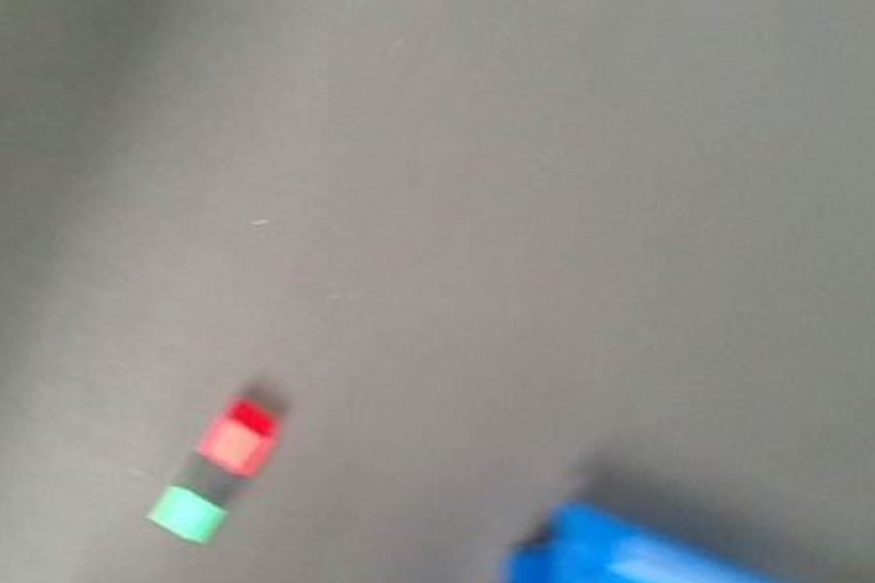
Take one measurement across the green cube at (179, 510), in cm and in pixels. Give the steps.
True size ~ 4.9 cm
Opposite edges: (158, 499), (214, 529)
Size in pixels = sqrt((214 - 158)**2 + (529 - 499)**2) = 64 px
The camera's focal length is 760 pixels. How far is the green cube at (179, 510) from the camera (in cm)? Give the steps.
Distance = focal length * true size / size in pixels = 760 * 4.9 / 64 = 58.2 cm
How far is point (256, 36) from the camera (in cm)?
46.4
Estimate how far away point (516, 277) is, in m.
0.520
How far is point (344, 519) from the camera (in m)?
0.585
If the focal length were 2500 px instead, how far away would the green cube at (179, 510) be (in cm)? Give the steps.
Distance = focal length * true size / size in pixels = 2500 * 4.9 / 64 = 191.4 cm
